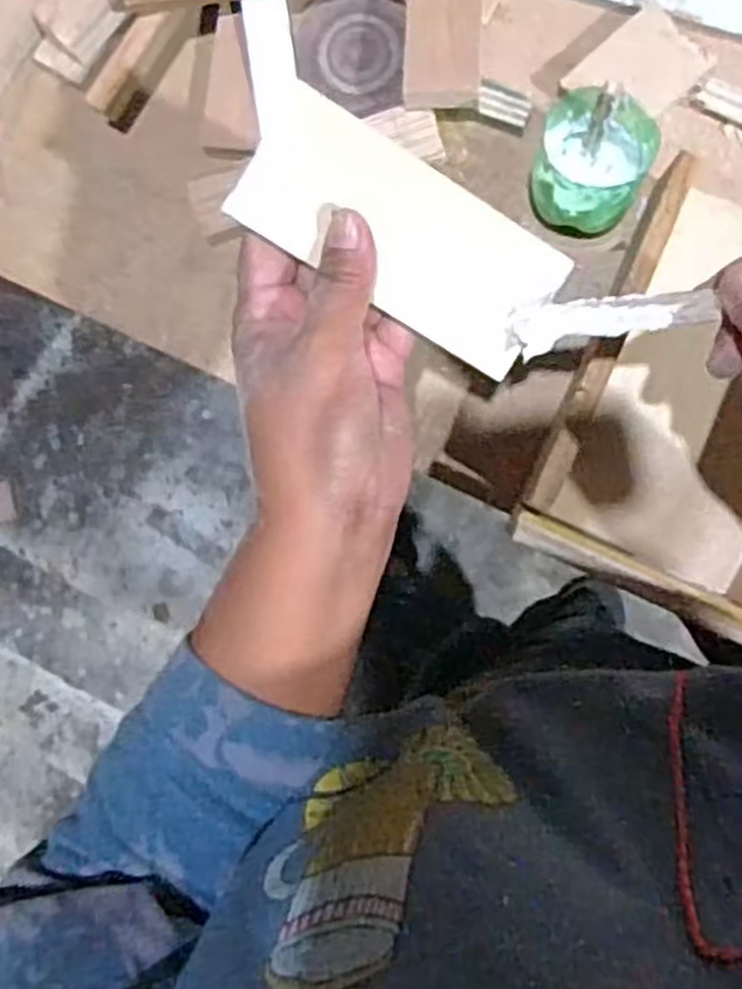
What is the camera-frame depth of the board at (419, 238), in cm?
33.2
